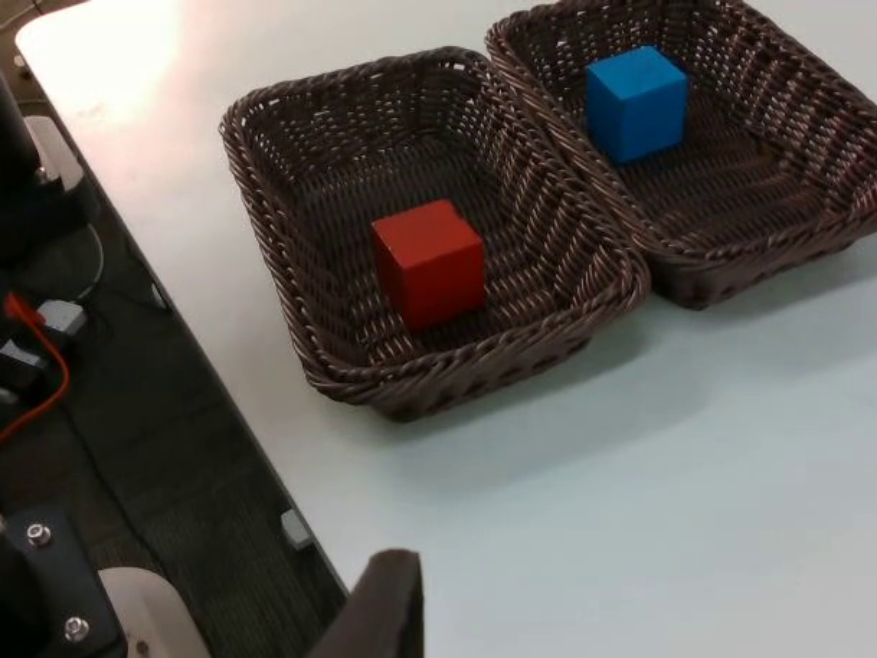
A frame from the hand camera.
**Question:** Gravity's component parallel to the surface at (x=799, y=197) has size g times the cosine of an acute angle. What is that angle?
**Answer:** Around 89°.

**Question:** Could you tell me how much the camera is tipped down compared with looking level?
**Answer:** Around 46°.

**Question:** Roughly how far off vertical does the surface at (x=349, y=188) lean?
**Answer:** Around 89°.

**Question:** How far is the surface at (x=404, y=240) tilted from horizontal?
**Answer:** Around 4°.

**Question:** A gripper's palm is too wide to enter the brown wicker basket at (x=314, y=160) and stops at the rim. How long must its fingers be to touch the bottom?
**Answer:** Around 53 millimeters.

